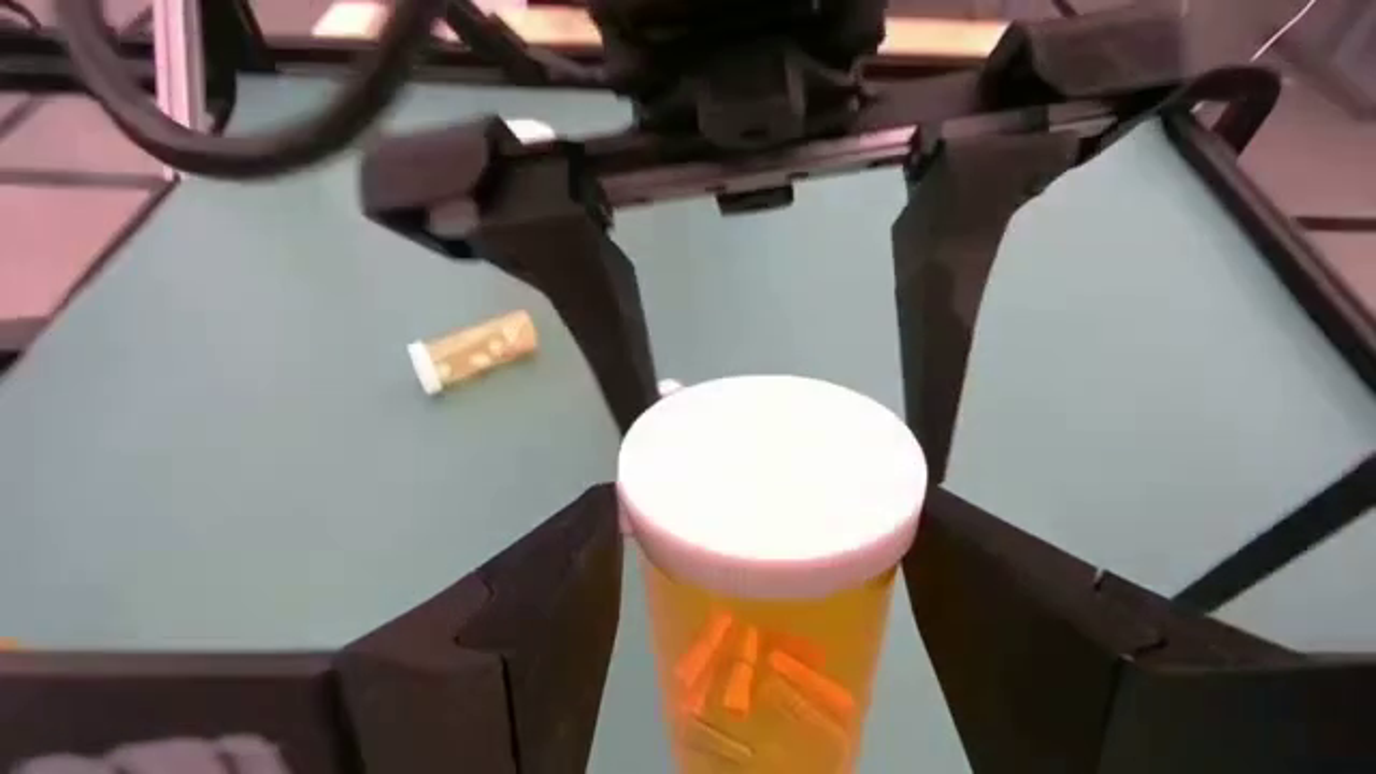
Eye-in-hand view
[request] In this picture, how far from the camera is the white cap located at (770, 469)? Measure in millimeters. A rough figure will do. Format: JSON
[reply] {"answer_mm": 99}
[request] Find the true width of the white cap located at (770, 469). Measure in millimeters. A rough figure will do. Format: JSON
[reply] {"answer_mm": 42}
